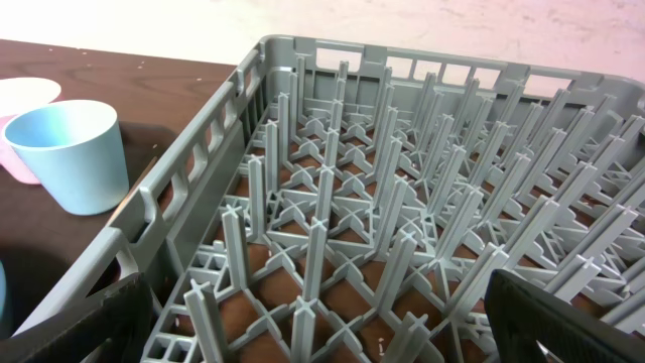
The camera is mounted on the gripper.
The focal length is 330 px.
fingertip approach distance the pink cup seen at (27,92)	24 cm
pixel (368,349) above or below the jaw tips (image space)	below
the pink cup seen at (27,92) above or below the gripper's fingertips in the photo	above
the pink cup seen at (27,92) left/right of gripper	left
